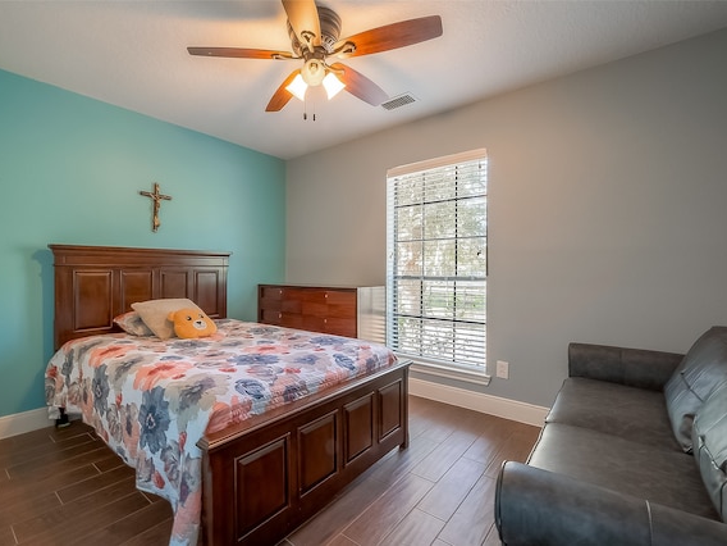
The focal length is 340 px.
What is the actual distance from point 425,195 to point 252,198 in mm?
2159

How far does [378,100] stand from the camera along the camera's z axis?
96.1 inches

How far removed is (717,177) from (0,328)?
501 centimetres

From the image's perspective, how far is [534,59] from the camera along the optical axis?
8.06 ft

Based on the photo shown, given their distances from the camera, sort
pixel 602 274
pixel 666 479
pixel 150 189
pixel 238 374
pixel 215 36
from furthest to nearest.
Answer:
pixel 150 189, pixel 602 274, pixel 215 36, pixel 238 374, pixel 666 479

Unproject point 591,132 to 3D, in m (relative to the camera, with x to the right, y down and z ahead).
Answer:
(1.68, -1.03, 2.60)

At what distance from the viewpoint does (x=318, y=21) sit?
5.62 ft

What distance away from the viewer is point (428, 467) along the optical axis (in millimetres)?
2211

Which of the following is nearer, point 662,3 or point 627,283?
point 662,3

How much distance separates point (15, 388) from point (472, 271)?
3.82 meters

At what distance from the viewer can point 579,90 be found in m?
2.64

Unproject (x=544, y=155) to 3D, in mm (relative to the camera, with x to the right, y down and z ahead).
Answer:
(1434, -930, 2786)

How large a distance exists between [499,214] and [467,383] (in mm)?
1530

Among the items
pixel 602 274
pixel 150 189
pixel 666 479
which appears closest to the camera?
pixel 666 479

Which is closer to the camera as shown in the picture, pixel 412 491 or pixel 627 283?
pixel 412 491

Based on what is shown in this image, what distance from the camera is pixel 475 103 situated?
10.1ft

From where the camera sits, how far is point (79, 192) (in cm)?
285

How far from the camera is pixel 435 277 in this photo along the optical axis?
3.40m

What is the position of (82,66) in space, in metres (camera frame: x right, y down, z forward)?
(-2.04, -1.50, 2.43)

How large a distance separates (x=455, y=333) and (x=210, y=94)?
302cm

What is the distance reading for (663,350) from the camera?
7.79 feet

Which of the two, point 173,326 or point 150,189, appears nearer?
point 173,326

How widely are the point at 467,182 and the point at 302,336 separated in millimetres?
2013
